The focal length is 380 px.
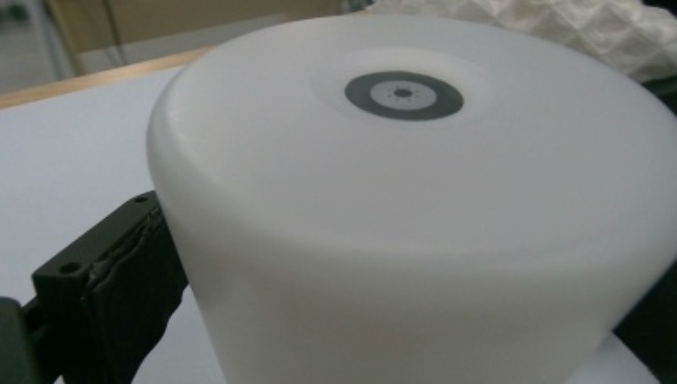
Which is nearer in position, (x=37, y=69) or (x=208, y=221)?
(x=208, y=221)

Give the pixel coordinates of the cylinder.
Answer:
(417,229)

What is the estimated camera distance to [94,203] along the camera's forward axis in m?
0.216

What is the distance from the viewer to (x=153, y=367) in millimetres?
146

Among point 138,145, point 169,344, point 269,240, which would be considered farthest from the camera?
point 138,145

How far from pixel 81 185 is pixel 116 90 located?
13.5 centimetres

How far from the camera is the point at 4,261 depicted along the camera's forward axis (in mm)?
182

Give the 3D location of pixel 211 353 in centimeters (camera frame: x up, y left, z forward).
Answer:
(-6.5, 5.1, 15.1)

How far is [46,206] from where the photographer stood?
8.38 inches

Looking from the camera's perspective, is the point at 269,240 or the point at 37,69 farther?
the point at 37,69

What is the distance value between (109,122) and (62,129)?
0.033 metres

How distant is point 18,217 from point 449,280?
25.0 centimetres

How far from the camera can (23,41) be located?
2388 millimetres

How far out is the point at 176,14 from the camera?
4.678 ft

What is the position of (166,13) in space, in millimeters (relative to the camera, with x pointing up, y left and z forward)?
(668, 644, 1402)

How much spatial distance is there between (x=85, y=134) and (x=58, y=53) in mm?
1507

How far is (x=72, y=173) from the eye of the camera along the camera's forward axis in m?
0.237

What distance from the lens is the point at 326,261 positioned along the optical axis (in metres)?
0.044
